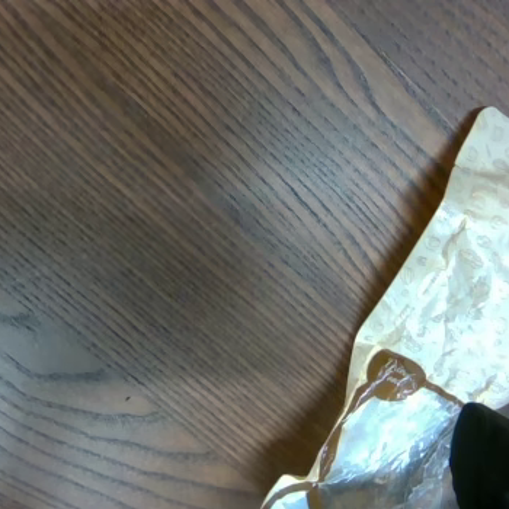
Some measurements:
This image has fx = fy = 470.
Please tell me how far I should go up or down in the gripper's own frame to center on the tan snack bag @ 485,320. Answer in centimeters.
Down 4 centimeters.
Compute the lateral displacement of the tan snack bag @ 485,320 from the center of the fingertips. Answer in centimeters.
Right 12 centimeters.
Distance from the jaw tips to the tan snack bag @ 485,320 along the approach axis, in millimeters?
95 millimeters.
